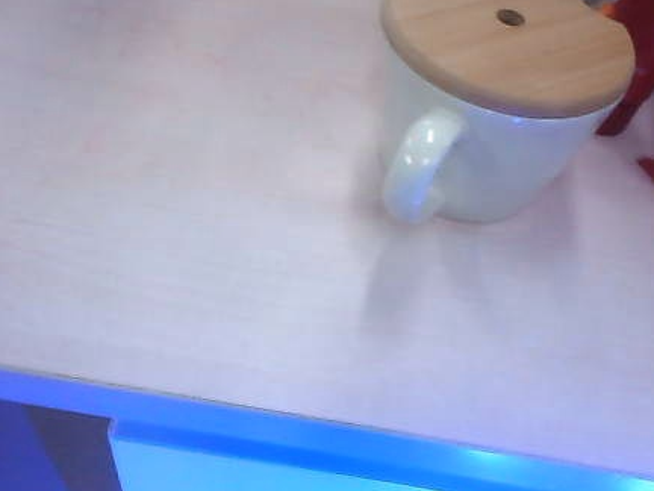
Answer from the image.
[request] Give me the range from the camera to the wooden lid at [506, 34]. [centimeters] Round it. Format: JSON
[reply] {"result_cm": 27}
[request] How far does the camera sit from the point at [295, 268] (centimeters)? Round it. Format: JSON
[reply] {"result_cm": 28}
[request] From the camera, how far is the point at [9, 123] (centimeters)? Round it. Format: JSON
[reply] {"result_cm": 32}
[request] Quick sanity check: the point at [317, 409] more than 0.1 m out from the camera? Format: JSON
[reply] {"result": true}
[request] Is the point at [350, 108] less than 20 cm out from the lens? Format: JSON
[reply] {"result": false}
